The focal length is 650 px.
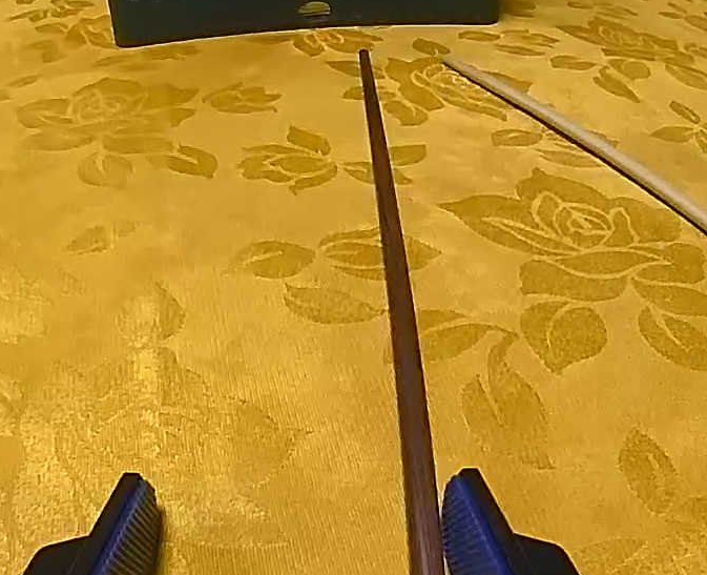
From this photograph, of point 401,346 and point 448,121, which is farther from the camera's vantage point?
point 448,121

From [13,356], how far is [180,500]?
64 mm

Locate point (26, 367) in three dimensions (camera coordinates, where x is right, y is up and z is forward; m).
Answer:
(-0.082, -0.019, 0.148)

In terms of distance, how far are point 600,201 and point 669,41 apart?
8.69 inches

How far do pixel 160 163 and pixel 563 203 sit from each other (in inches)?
5.44

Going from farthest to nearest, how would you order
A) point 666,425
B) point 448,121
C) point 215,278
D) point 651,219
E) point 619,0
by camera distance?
point 619,0
point 448,121
point 651,219
point 215,278
point 666,425

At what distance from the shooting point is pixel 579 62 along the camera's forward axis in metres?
0.303

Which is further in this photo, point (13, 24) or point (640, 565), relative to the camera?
point (13, 24)

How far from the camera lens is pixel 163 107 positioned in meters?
0.250

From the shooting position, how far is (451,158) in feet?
0.737

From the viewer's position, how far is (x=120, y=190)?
0.205m

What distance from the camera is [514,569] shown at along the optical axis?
0.085 metres

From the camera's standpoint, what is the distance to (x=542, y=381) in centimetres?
15.1

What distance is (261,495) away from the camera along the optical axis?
0.126m

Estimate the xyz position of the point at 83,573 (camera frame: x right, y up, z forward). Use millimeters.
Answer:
(-38, -41, 80)

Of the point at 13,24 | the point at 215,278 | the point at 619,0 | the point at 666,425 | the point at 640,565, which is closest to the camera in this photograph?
the point at 640,565

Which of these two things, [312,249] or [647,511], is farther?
[312,249]

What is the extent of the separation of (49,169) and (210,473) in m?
0.144

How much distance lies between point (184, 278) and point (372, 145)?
90 mm

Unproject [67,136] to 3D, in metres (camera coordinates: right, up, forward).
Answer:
(-0.112, 0.062, 0.235)

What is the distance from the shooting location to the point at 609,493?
0.129 metres

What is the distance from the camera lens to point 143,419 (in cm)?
13.9

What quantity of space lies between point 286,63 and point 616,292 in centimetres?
18.1
